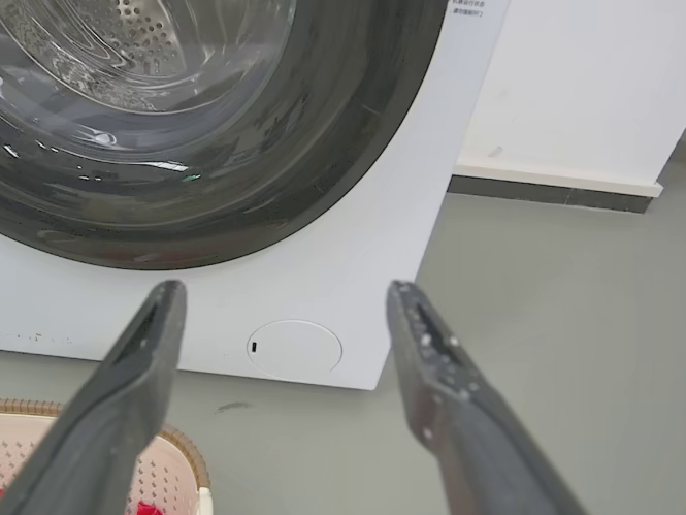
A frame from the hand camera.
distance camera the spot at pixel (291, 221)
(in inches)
roughly 17.3 inches
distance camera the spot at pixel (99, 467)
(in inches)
roughly 2.8 inches
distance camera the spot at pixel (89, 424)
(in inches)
roughly 3.0 inches
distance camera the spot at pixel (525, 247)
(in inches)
roughly 41.6 inches
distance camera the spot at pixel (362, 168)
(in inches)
roughly 16.0 inches
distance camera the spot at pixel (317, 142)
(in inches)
roughly 15.9 inches
